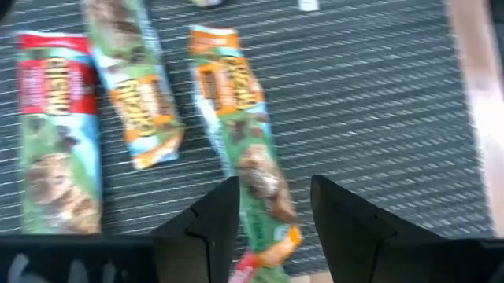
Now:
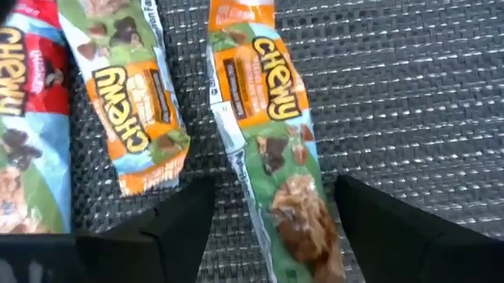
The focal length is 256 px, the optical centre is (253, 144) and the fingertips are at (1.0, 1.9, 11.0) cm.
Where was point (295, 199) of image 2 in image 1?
[254, 160]
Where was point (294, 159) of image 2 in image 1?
[252, 134]
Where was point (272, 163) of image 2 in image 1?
[238, 136]
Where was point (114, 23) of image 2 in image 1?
[130, 51]
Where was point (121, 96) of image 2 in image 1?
[136, 98]
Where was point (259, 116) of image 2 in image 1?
[228, 108]
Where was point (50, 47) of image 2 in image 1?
[85, 68]
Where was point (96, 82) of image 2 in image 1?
[118, 90]
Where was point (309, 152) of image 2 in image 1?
[263, 129]
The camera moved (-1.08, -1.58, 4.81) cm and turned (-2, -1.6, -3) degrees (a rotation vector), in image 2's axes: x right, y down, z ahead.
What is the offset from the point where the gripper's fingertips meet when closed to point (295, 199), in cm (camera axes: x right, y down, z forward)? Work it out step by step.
Same point in image 1: (254, 160)
Lens distortion: small
With the camera's turn undone = (254, 160) rotated by (2, 1.6, 3) degrees = (261, 151)
Disparity in y = 151 - 199 = -48 px
Pixels from centre = 151 - 144 = 7 px
Depth = (focal length · move down - pixels from centre · move ahead) / disparity = (256 · (-1.58) - 7 · 4.81) / (-48) = (-404.48 - 33.67) / (-48) = -438.15 / (-48) = 9.1 cm
Right of the camera = (x - centre x) · depth / focal length = (295 - 253) · 9.1 / 256 = 1.5 cm
Down from the camera = (y - centre y) · depth / focal length = (199 - 144) · 9.1 / 256 = 2.0 cm
From the fingertips = (right, down, depth) - fingertips = (1.5, 2.0, 9.1) - (1.0, 1.9, 11.0) = (0.5, 0.1, -1.9) cm
Between the fingers? yes
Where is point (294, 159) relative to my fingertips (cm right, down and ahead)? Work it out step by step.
Same point in image 1: (252, 134)
Lens distortion: small
With the camera's turn undone = (252, 134) rotated by (2, 1.6, 3) degrees = (260, 125)
Disparity in x = 260 - 294 = -34 px
Pixels from centre = 260 - 253 = 7 px
Depth = (focal length · move right - pixels from centre · move ahead) / disparity = (256 · (-1.08) - 7 · 4.81) / (-34) = (-276.48 - 33.67) / (-34) = -310.15 / (-34) = 9.1 cm
Right of the camera = (x - centre x) · depth / focal length = (294 - 253) · 9.1 / 256 = 1.5 cm
Down from the camera = (y - centre y) · depth / focal length = (159 - 144) · 9.1 / 256 = 0.5 cm
From the fingertips = (right, down, depth) - fingertips = (1.5, 0.5, 9.1) - (1.0, 1.9, 11.0) = (0.5, -1.4, -1.9) cm
Between the fingers? no
